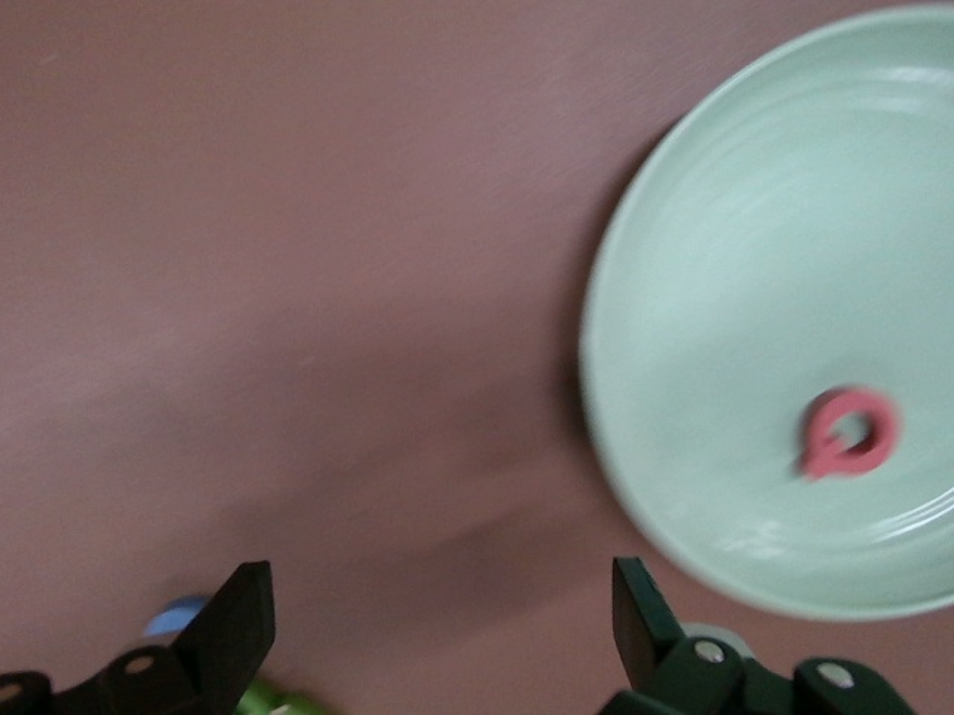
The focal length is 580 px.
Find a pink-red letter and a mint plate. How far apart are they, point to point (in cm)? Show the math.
Pink-red letter: at (851, 431), depth ≈ 20.9 cm
Mint plate: at (747, 298), depth ≈ 20.4 cm
Gap in the image plane ≈ 6.3 cm
Depth gap = 20.9 − 20.4 = 0.5 cm
Straight-line distance = √(gap in the image plane² + depth gap²) = √(6.3² + 0.5²) = 6.3 cm
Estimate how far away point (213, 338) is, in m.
0.211
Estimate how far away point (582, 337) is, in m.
0.210
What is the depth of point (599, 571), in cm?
22.6
